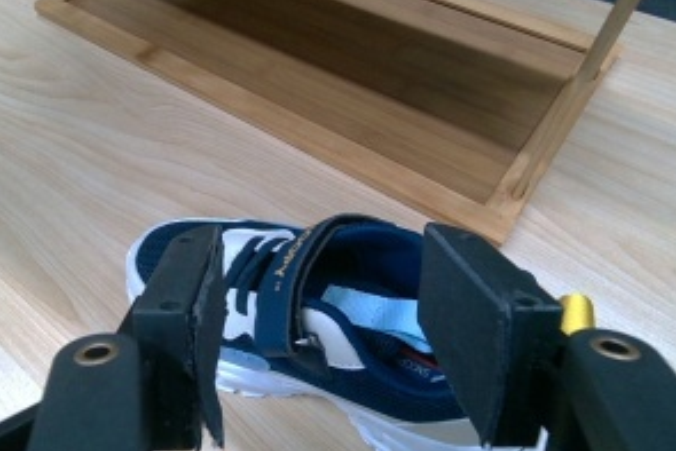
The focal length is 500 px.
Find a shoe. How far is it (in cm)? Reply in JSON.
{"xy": [324, 335], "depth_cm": 19.0}
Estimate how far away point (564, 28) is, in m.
0.41
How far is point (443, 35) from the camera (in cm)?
41.6
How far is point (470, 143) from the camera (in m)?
0.35
